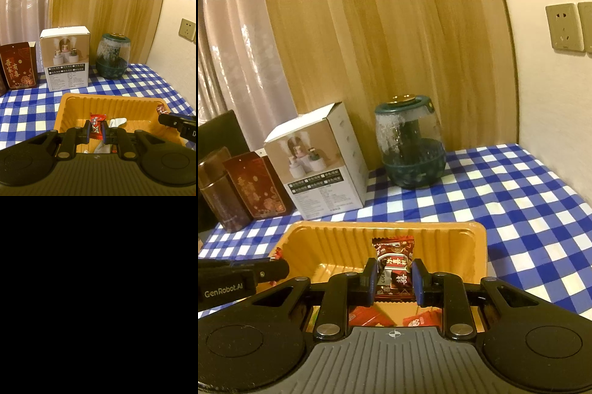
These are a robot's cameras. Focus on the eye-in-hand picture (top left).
> Work out how far the spot at (x=61, y=135) is from the orange plastic tray near (x=112, y=100). In millimetres, please. A rough figure will do.
186
> what depth is the spot at (x=144, y=36) at
In millimetres, please. A rough figure will do.
477
> Estimate depth: the orange plastic tray near (x=112, y=100). In millimetres, please. A rough figure will do.
264
